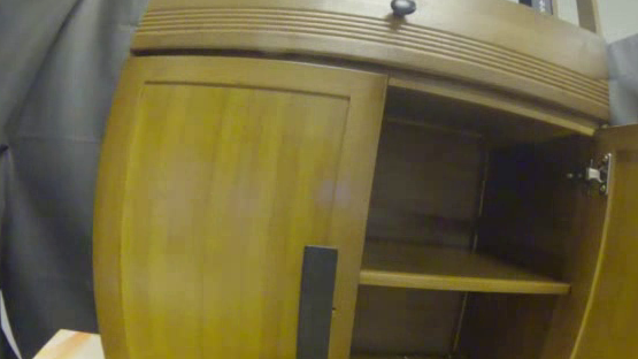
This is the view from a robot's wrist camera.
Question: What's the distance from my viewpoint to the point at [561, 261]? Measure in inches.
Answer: 15

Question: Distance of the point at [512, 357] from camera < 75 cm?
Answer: yes

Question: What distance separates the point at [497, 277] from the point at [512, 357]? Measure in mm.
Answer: 216

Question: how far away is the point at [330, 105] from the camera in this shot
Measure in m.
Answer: 0.35

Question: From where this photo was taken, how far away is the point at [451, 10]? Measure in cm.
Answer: 36

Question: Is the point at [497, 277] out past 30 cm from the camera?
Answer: yes

